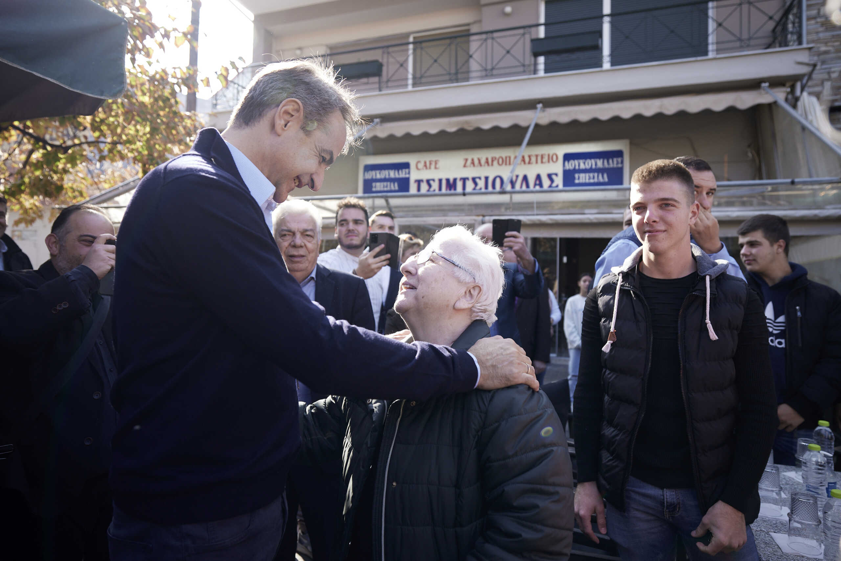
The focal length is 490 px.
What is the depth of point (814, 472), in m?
2.320
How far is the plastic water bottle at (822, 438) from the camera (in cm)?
287.7
